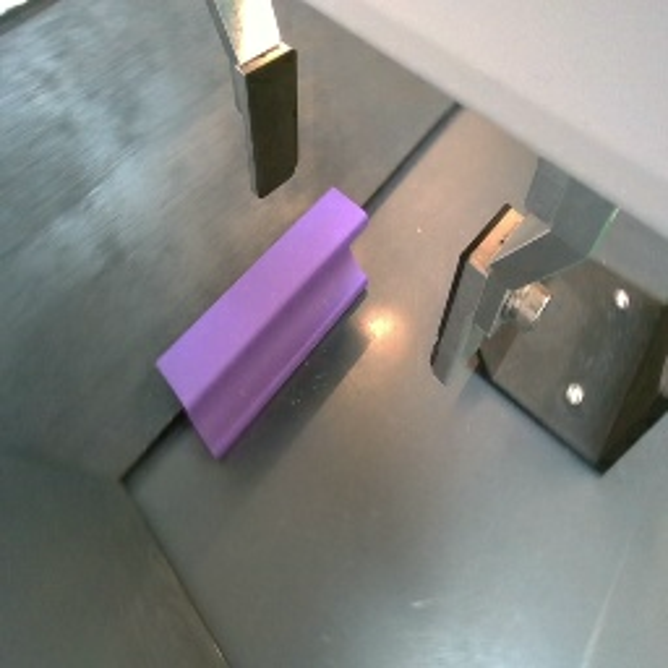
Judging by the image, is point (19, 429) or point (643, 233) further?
point (643, 233)

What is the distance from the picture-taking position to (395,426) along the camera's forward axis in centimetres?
27.4

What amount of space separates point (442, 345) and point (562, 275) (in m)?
0.226

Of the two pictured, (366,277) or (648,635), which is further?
(366,277)

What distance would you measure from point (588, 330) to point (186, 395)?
0.270 m

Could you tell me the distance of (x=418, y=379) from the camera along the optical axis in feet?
0.942

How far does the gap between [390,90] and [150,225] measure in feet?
0.755

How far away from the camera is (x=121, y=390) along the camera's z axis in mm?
263

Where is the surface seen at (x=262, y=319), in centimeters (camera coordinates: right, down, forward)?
(-3.8, -0.8, 24.6)

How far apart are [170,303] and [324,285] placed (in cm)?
10.6

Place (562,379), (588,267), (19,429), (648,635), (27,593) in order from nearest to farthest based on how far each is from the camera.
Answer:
(27,593)
(648,635)
(19,429)
(562,379)
(588,267)

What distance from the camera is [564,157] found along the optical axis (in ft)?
0.206

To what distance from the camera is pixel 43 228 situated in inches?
9.68

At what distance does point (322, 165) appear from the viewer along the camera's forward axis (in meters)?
0.334

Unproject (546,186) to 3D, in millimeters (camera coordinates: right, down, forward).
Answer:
(50, -25, 92)

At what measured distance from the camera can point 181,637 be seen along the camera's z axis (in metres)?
0.211

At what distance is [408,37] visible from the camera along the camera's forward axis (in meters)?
0.075

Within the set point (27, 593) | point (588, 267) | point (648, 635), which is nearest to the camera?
point (27, 593)

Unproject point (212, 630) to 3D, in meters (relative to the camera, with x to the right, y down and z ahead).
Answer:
(-0.064, 0.125, 0.229)

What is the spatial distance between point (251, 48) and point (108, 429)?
0.665 ft

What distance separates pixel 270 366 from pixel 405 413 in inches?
3.74

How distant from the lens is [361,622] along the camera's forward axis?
0.739 feet

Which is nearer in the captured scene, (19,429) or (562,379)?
(19,429)
